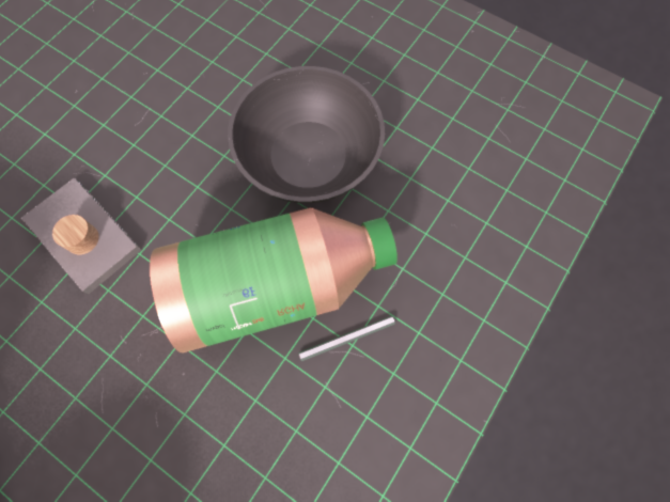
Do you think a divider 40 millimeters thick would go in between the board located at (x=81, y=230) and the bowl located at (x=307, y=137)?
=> Yes.
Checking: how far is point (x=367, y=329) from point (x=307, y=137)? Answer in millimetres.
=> 148
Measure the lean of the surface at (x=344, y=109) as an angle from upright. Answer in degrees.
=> 38
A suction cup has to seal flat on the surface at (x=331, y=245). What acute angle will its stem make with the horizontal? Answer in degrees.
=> 55
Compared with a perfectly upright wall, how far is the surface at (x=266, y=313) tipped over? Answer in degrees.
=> 31
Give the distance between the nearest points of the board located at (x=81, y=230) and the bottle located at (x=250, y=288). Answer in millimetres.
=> 33
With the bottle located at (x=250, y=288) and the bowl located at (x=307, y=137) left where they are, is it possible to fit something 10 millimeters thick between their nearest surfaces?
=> No.
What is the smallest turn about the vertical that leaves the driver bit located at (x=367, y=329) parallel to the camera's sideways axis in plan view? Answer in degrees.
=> 22
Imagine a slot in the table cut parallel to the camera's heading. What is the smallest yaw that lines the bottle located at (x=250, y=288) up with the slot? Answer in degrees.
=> 72
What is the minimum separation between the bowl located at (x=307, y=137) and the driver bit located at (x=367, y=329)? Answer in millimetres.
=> 85
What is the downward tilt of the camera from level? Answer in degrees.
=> 71
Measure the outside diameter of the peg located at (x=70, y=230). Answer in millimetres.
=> 22
